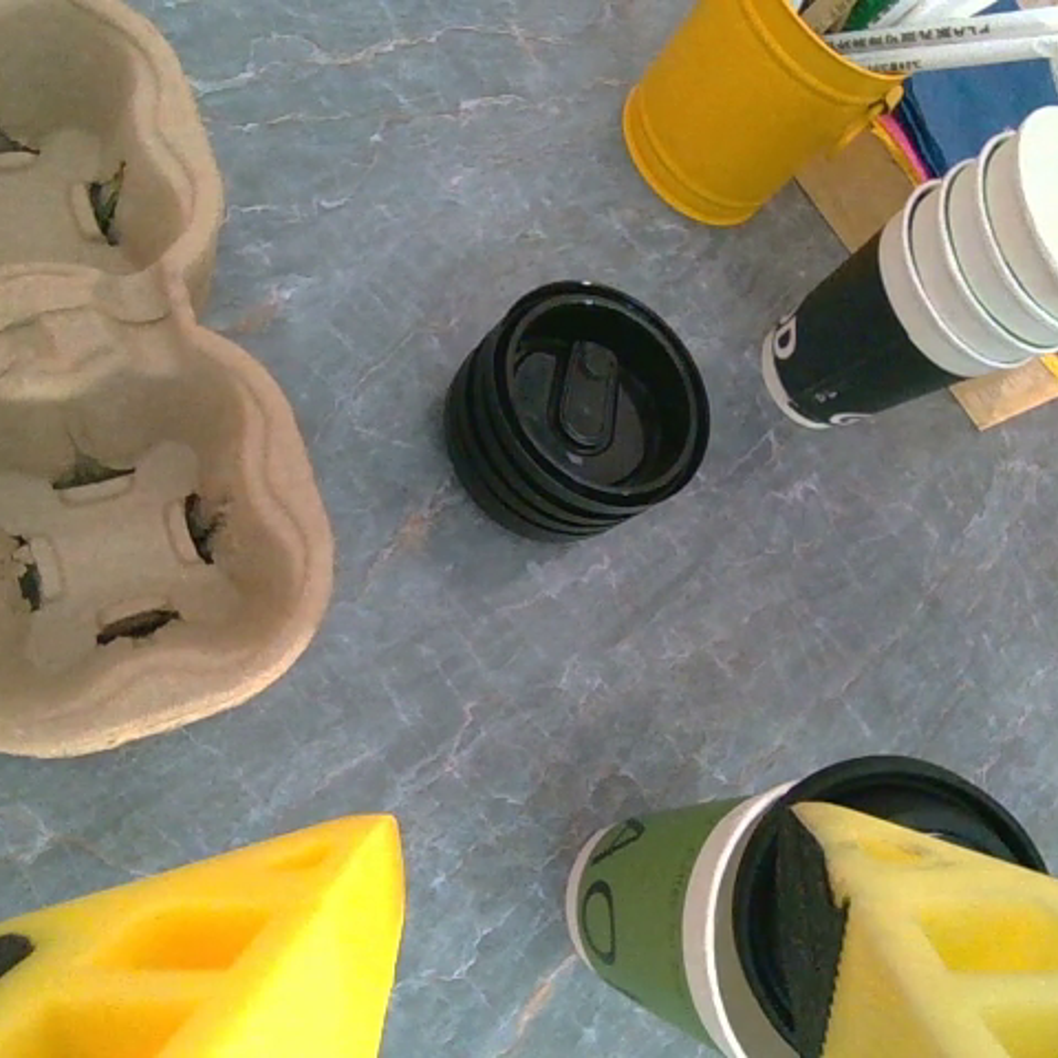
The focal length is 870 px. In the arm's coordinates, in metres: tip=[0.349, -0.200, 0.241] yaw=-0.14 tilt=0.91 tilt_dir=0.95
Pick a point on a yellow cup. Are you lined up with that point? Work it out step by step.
Yellow cup: pixel (746, 93)
Going straight down, the gripper lands at: (244, 835)
Gap right in the picture ≈ 0.167 m
Gap up in the picture ≈ 0.312 m
Picture right, in the arm's axes = (cos(yaw), sin(yaw)) = (cos(-0.14), sin(-0.14)) = (0.990, -0.140)
Picture up, in the arm's axes = (-sin(yaw), cos(yaw)) = (0.140, 0.990)
Move = gap right × picture right + gap up × picture up = 0.167 × (0.990, -0.140) + 0.312 × (0.140, 0.990) = (0.209, 0.285) m
New position = tip + move = (0.349, -0.200) + (0.209, 0.285) = (0.558, 0.085) m
Length of the move = √(0.209² + 0.285²) = 0.353 m
Lined up (within 0.02 m)? 0.353 ≥ 0.02, so no
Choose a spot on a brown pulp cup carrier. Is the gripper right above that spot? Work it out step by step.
Brown pulp cup carrier: pixel (109, 534)
Going straight down, the gripper lands at: (244, 835)
Gap right in the picture ≈ -0.053 m
Gap up in the picture ≈ 0.084 m
Picture right, in the arm's axes = (cos(yaw), sin(yaw)) = (cos(-0.14), sin(-0.14)) = (0.990, -0.140)
Picture up, in the arm's axes = (-sin(yaw), cos(yaw)) = (0.140, 0.990)
Move = gap right × picture right + gap up × picture up = -0.053 × (0.990, -0.140) + 0.084 × (0.140, 0.990) = (-0.041, 0.091) m
New position = tip + move = (0.349, -0.200) + (-0.041, 0.091) = (0.308, -0.109) m
Length of the move = √((-0.041)² + 0.091²) = 0.100 m
Lined up (within 0.02 m)? 0.100 ≥ 0.02, so no
